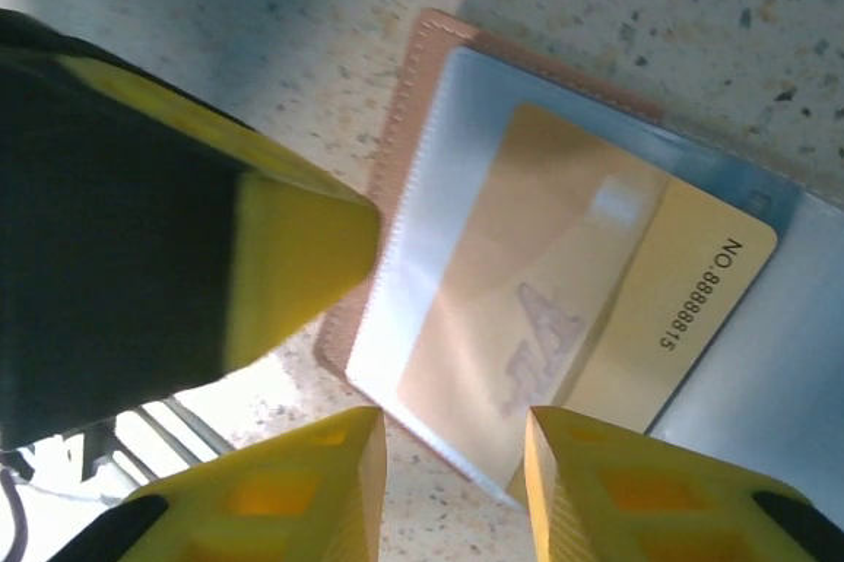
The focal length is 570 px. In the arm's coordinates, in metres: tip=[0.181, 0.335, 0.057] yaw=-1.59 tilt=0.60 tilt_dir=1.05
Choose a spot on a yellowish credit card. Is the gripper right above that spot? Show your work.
Yellowish credit card: pixel (561, 305)
Going straight down, the gripper lands at: (541, 355)
Error right in the image ≈ 0.004 m
Error up in the image ≈ 0.012 m
Image right, in the arm's axes = (cos(yaw), sin(yaw)) = (cos(-1.59), sin(-1.59)) = (-0.019, -1.000)
Image up, in the arm's axes = (-sin(yaw), cos(yaw)) = (1.000, -0.019)
Move = error right · image right + error up · image up = 0.004 · (-0.019, -1.000) + 0.012 · (1.000, -0.019) = (0.012, -0.004) m
New position = tip + move = (0.181, 0.335) + (0.012, -0.004) = (0.193, 0.331) m
Length of the move = √(0.012² + (-0.004)²) = 0.013 m
Lined up (within 0.02 m)? 0.013 < 0.02, so yes
